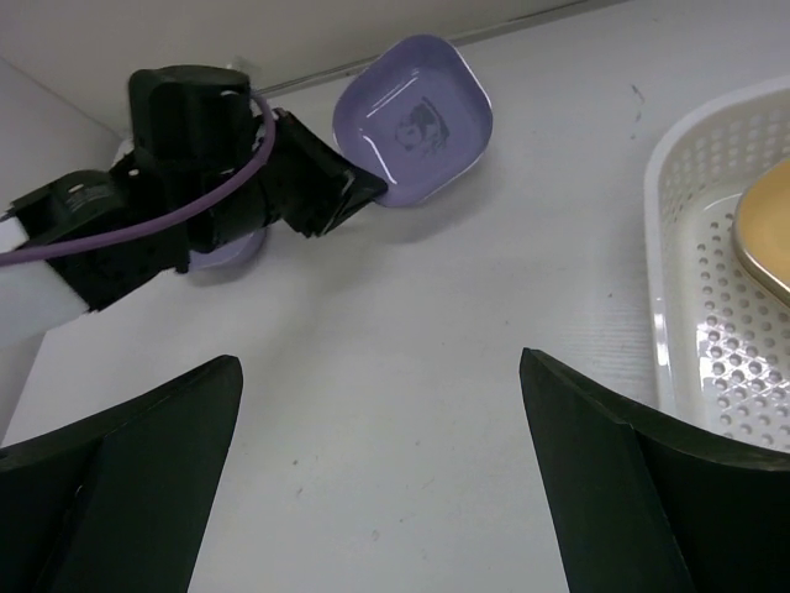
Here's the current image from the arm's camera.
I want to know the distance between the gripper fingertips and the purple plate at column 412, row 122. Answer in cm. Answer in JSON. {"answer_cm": 40.0}
